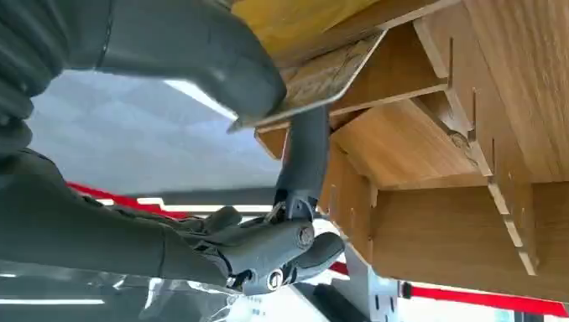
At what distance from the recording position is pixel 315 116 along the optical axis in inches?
6.12

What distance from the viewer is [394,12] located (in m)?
0.117

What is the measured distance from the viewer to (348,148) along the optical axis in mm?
242

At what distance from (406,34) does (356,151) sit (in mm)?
103

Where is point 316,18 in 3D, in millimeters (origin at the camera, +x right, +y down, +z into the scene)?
(13, -59, 149)

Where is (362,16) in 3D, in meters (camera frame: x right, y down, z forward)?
(0.028, -0.052, 0.129)

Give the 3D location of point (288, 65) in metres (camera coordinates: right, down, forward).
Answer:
(0.002, -0.041, 0.155)

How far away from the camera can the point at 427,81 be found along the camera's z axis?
0.433 ft

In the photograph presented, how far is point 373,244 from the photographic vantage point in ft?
0.859

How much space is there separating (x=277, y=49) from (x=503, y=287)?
0.177m

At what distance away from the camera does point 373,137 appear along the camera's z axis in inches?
8.56

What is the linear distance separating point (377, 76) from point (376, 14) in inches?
1.19

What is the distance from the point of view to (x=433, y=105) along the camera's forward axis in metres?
0.162

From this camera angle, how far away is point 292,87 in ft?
0.464

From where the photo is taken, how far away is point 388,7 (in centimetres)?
12.2
